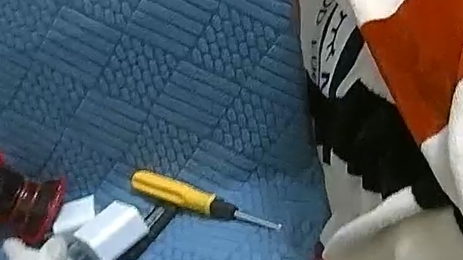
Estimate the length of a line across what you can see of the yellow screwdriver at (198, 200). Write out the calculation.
Physical size ≈ 15.3 cm
Endpoints: (131, 178), (281, 228)
Size in the image = √((281 − 131)² + (228 − 178)²) = 158 px
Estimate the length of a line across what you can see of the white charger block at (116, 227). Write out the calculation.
Physical size ≈ 5.7 cm
Endpoints: (88, 252), (137, 210)
Size in the image = √((137 − 88)² + (252 − 210)²) = 65 px
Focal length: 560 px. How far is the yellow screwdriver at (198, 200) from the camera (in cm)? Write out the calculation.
Distance = focal length × physical size / size in the image = 560 × 15.3 / 158 = 54.2 cm
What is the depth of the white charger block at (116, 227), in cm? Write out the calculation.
Distance = focal length × physical size / size in the image = 560 × 5.7 / 65 = 49.1 cm
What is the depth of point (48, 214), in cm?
52.1
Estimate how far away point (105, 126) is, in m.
0.54
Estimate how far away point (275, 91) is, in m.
0.50
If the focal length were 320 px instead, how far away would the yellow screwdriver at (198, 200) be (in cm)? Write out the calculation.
Distance = focal length × physical size / size in the image = 320 × 15.3 / 158 = 31.0 cm
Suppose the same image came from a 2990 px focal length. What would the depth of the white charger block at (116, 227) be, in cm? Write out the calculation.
Distance = focal length × physical size / size in the image = 2990 × 5.7 / 65 = 262.2 cm
